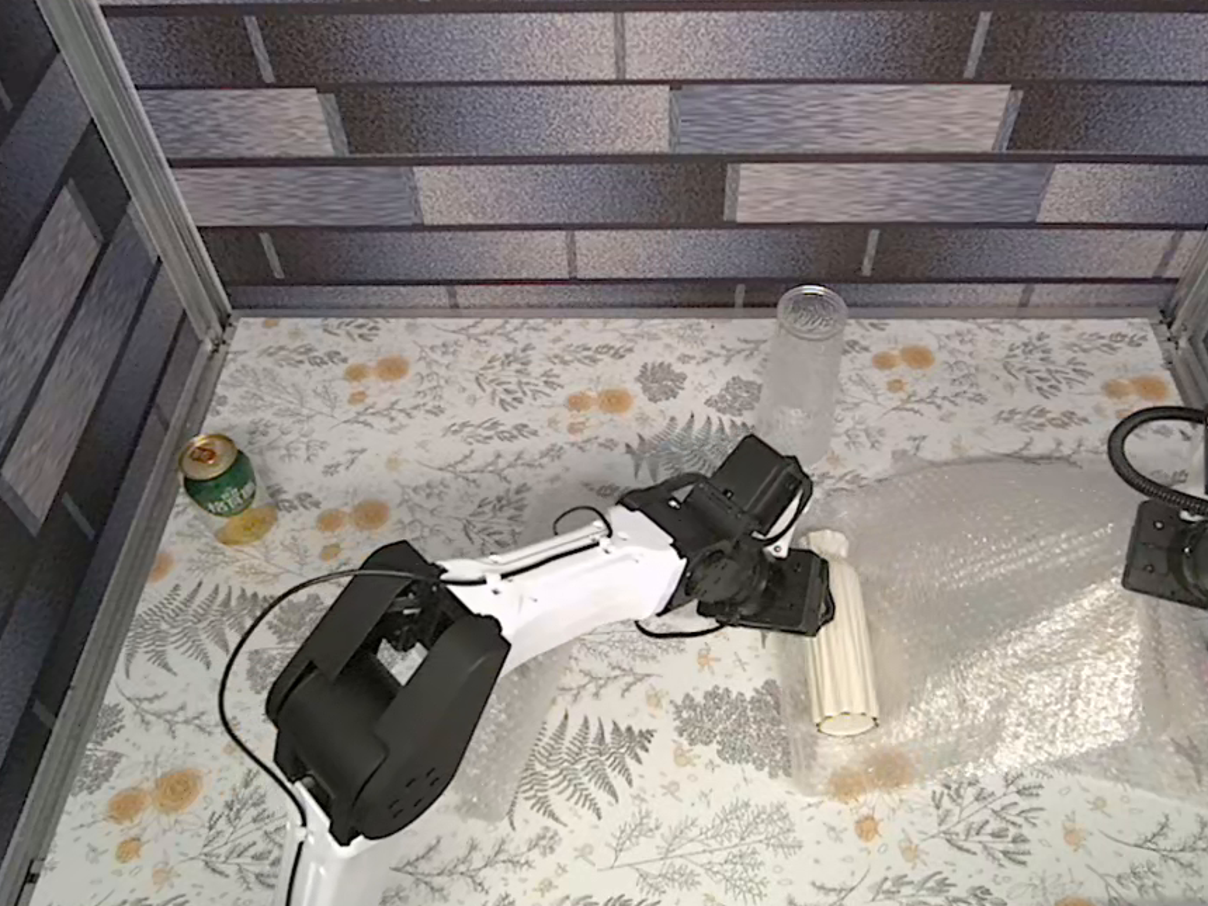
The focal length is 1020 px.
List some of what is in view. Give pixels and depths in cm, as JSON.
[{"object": "green drink can", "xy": [219, 476], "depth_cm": 95.3}]
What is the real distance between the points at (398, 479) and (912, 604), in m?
0.543
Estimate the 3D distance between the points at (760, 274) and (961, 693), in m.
0.565
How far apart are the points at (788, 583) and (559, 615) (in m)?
0.290
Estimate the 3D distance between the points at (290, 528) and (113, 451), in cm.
20.3
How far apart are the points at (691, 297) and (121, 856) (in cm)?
82.5
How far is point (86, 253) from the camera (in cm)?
100.9
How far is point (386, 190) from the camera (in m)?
1.137
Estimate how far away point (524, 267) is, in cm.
123.0
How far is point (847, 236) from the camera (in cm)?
120.6
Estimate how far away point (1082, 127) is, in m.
1.088
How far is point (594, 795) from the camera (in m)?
0.874
